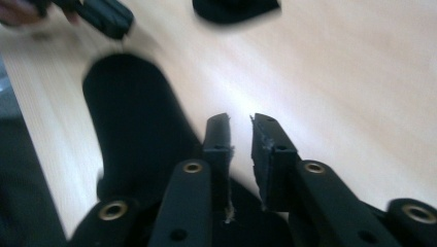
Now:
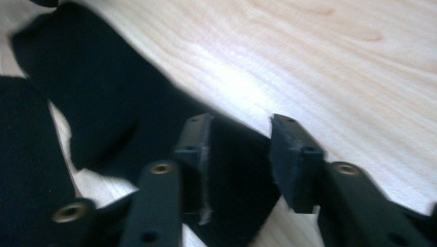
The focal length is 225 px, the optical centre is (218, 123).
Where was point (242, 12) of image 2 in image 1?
[321, 22]
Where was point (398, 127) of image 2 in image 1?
out of view
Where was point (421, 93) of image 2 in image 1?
out of view
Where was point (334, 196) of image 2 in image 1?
on the gripper
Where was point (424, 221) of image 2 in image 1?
on the gripper
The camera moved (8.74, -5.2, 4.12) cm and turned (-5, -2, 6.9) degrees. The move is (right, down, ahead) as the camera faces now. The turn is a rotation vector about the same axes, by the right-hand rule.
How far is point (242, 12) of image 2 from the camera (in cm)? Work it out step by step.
In image 1: (321, 22)
Lens distortion: small
With the camera's turn undone = (321, 22) rotated by (5, 2, -6.9) degrees = (321, -18)
Disparity in x = 321 - 242 = 79 px
Pixels from centre = 321 - 218 = 103 px
Depth = (focal length × move right - pixels from centre × move ahead) / disparity = (225 × 8.74 - 103 × 4.12) / 79 = (1966.5 - 424.36) / 79 = 1542.14 / 79 = 19.5 cm
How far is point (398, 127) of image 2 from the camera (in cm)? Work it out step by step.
In image 1: out of view, so can't triangulate
Depth ≈ 13.7 cm
